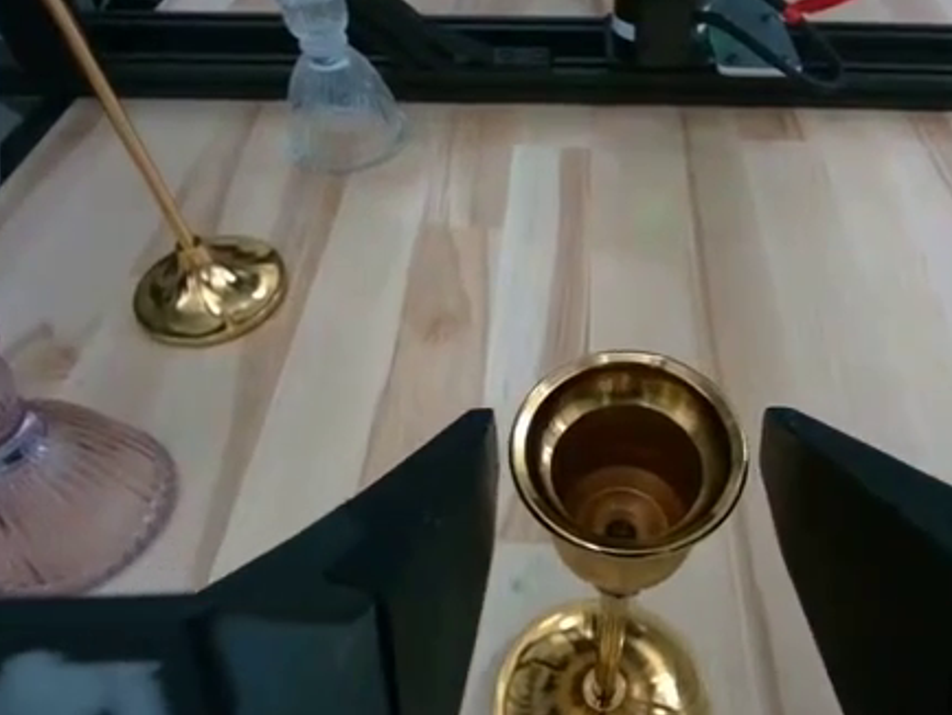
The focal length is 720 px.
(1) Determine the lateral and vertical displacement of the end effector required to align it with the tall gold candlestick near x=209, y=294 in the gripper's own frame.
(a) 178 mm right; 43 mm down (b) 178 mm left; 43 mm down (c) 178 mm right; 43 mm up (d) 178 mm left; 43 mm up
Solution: (b) 178 mm left; 43 mm down
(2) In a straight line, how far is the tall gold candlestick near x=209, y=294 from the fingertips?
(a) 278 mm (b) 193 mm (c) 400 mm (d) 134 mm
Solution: (a) 278 mm
